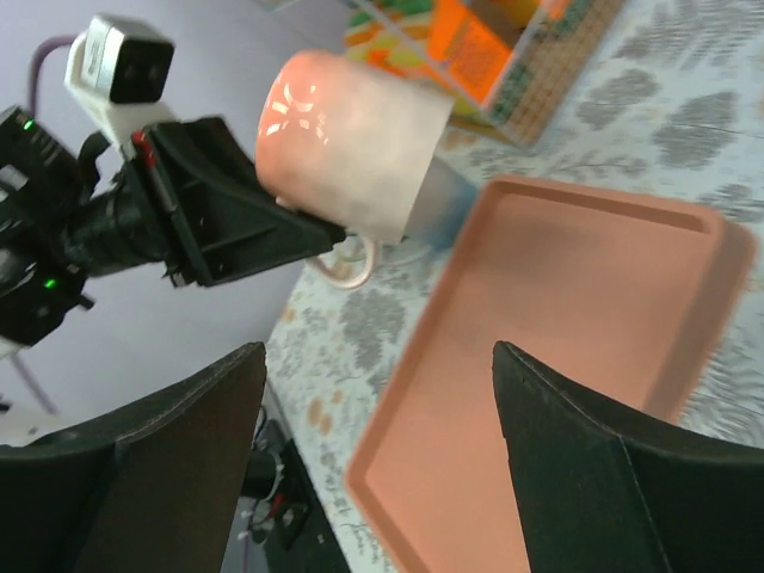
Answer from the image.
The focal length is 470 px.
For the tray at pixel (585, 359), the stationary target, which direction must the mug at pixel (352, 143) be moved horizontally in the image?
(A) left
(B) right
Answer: (B)
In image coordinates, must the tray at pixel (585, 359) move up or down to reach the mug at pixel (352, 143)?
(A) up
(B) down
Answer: (A)
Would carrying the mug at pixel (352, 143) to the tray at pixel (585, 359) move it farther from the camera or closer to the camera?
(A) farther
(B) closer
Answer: (A)
